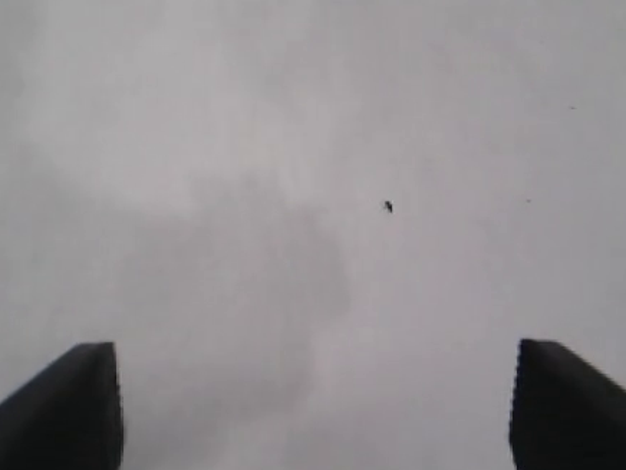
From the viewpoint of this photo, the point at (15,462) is 8.3 cm away.
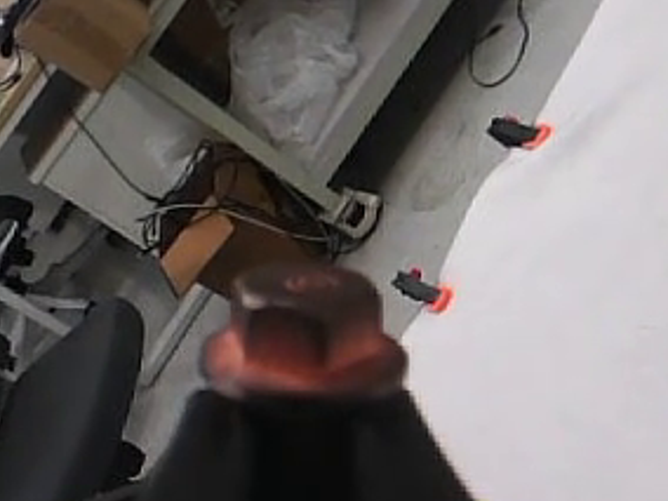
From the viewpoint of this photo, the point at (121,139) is 299.9 cm away.
